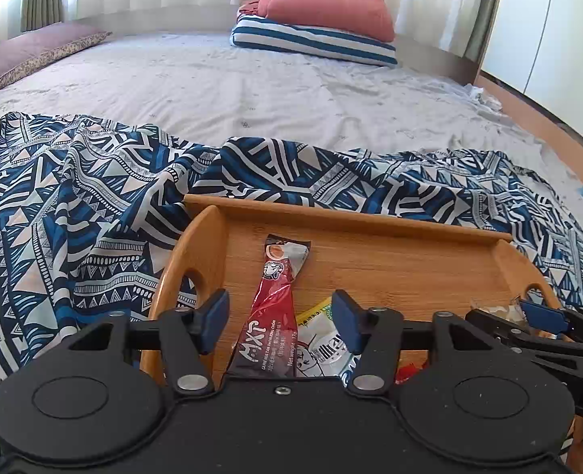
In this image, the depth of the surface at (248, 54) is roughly 80.2 centimeters.
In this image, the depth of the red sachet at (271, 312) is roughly 17.6 centimeters.
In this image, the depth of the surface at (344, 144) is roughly 41.7 centimeters.
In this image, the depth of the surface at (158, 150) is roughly 33.1 centimeters.
